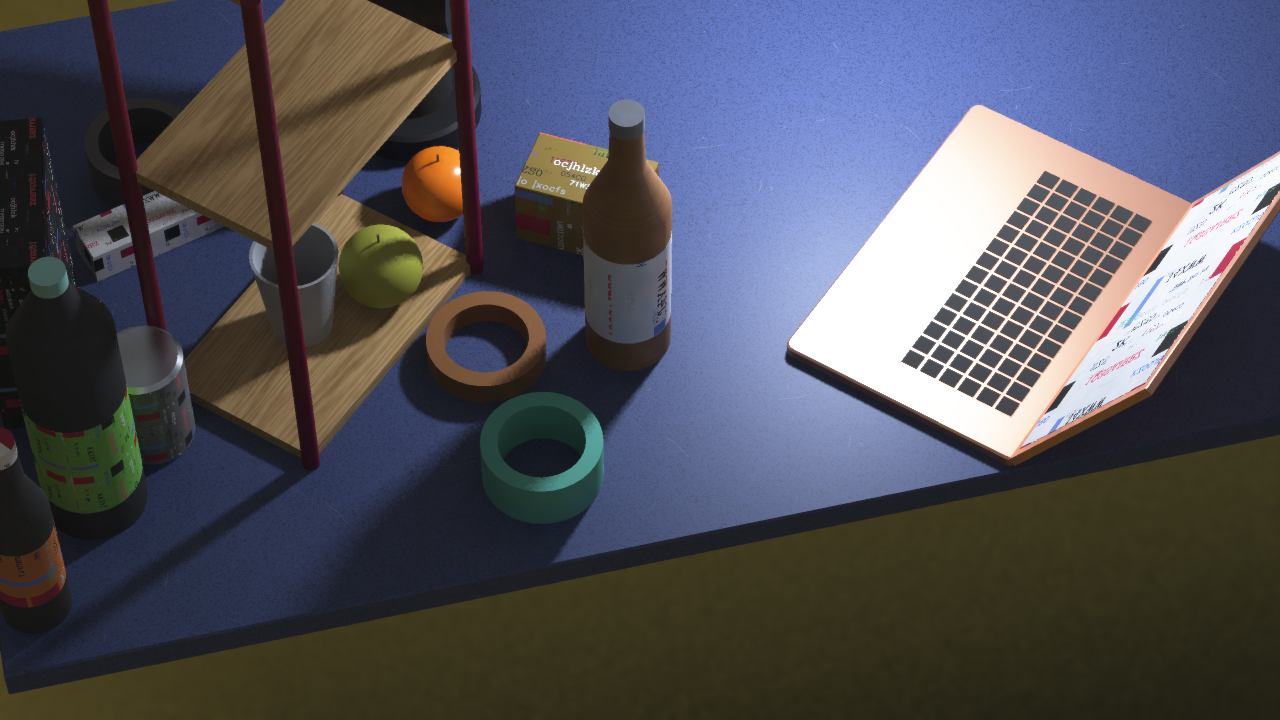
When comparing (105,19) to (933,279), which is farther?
(933,279)

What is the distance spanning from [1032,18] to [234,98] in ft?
2.805

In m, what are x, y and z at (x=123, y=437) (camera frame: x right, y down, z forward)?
(-0.429, 0.064, 2.873)

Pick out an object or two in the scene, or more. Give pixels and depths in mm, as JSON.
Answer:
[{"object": "can", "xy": [157, 392], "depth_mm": 2918}, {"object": "laptop", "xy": [1029, 288], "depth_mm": 3101}]

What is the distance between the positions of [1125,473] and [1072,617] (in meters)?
0.199

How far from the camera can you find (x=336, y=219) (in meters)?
3.151

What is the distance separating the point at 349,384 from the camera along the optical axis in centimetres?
303.6

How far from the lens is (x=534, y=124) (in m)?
3.237

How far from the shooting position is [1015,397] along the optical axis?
3.026m

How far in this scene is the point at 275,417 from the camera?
3.014 metres

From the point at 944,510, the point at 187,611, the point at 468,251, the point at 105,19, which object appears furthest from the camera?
the point at 944,510

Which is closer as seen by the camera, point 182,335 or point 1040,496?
point 182,335

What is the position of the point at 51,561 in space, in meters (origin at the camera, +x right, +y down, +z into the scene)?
(-0.483, 0.165, 2.834)

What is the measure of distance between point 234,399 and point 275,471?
0.263 feet

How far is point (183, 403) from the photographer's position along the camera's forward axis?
2960 millimetres

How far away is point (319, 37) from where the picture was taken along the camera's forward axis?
9.515 ft

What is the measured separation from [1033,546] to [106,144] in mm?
1107

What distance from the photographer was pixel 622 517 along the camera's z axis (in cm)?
296.5
